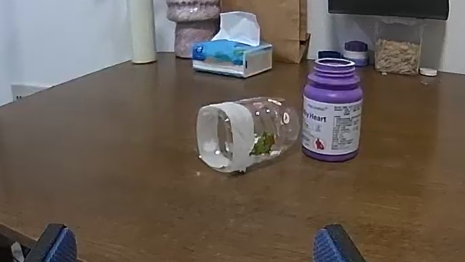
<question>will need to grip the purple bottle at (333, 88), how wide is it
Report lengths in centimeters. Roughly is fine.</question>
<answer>Approximately 6 cm.</answer>
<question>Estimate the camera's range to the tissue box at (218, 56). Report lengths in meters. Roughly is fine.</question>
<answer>Roughly 0.78 m from the viewpoint.</answer>
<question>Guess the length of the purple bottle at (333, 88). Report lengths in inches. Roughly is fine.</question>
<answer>I'd say 4 in.</answer>
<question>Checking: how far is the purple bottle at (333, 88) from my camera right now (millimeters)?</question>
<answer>About 379 mm.</answer>
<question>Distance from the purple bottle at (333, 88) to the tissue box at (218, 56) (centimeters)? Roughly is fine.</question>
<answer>Close to 42 cm.</answer>
